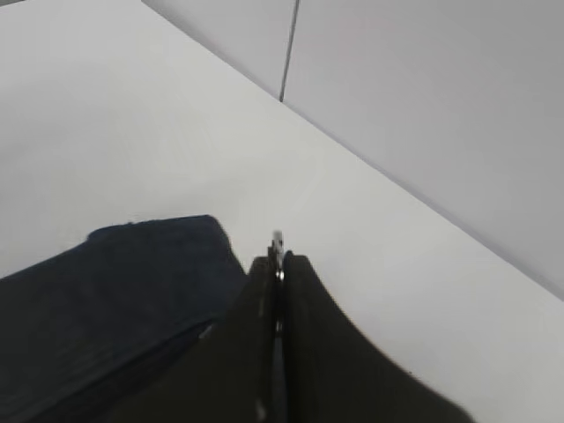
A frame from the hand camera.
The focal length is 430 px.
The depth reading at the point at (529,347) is 363 mm.
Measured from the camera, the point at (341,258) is 405 mm away.
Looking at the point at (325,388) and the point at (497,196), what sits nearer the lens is the point at (325,388).
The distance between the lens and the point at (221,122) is 522 mm.
